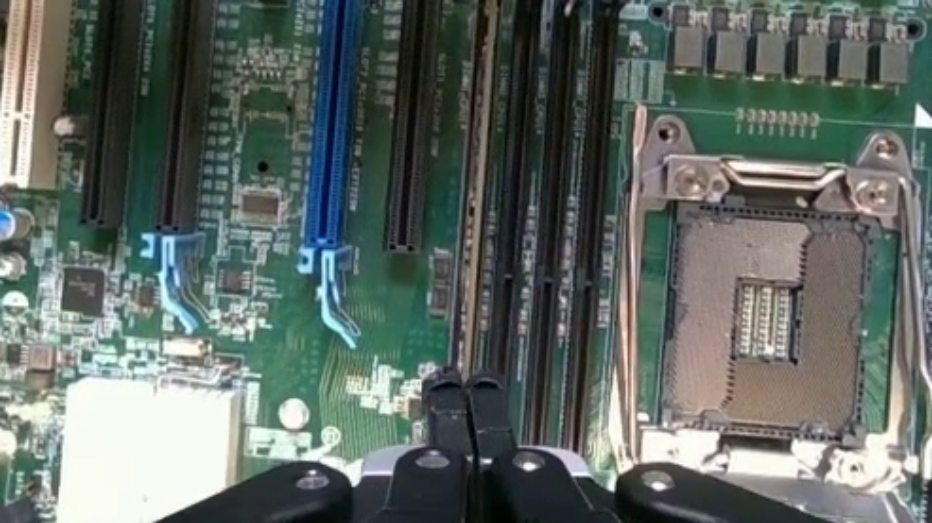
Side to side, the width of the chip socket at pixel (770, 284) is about 49 mm.
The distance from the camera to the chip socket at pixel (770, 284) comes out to 193 mm.
